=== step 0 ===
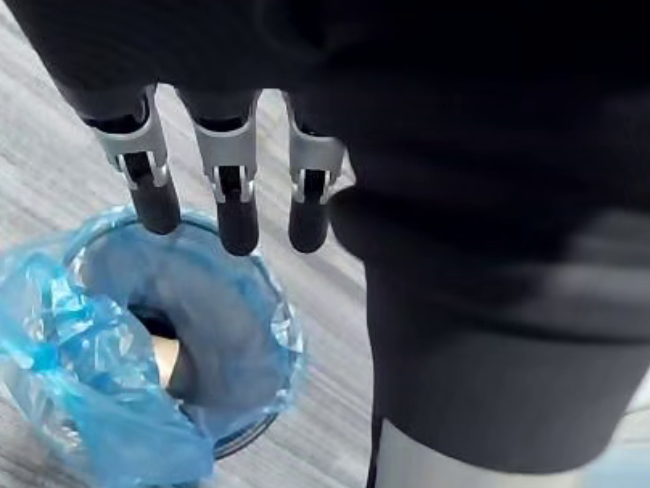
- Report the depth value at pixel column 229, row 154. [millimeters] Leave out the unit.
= 148
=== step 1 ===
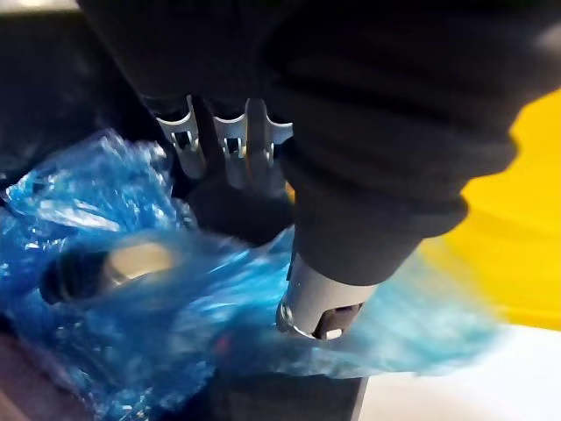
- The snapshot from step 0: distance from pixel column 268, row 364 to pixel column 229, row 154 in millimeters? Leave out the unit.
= 364
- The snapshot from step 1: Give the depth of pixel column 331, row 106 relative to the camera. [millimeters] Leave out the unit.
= 55
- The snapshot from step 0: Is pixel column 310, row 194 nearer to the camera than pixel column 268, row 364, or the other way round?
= pixel column 310, row 194
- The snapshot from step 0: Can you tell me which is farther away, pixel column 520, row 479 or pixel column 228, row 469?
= pixel column 228, row 469
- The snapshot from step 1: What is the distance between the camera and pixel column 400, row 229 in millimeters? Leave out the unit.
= 71
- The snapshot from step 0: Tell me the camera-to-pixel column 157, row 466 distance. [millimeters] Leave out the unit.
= 335
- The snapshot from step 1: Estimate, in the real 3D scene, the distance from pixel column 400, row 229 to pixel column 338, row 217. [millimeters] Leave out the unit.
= 17
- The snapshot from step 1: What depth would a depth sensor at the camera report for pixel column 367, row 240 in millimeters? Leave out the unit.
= 77
